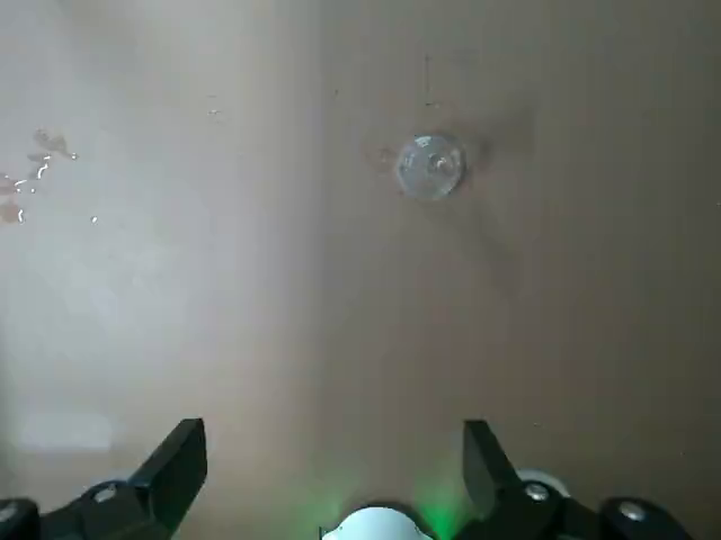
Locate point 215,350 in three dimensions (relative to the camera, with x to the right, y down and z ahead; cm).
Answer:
(-22.3, 12.0, 66.3)

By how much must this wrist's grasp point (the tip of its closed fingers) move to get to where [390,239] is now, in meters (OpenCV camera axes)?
(0.048, -0.100, 0.456)

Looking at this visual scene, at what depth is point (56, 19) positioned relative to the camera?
0.565 meters

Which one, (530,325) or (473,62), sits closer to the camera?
(473,62)

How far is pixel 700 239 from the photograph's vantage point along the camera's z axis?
0.591 meters

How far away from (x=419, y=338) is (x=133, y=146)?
1.592 ft

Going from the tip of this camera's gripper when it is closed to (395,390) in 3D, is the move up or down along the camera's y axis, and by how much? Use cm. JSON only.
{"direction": "down", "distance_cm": 12.7}

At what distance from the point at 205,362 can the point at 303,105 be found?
40.7cm

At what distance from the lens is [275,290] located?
2.089 feet

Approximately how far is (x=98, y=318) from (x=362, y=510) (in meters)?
0.515

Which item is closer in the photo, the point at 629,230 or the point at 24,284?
the point at 629,230

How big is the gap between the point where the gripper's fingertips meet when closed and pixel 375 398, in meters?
0.533

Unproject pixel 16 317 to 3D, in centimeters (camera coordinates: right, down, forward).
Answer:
(-53.1, 7.1, 66.5)

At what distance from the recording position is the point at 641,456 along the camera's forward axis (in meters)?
0.671

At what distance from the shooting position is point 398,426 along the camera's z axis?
2.227 feet

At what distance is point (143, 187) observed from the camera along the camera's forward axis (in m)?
0.611

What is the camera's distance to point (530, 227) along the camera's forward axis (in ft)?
1.966

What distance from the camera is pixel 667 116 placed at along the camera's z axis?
21.97 inches

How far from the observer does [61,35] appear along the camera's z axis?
57.0 cm

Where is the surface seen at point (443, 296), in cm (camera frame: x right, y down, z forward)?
(11.6, 3.5, 62.7)

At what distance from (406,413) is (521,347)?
0.658 ft

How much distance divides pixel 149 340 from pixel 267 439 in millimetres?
241

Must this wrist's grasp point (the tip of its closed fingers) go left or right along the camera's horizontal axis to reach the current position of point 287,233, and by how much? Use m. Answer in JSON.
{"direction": "left", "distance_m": 0.096}

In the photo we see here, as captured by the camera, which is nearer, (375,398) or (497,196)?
(497,196)

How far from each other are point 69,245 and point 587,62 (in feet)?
2.478
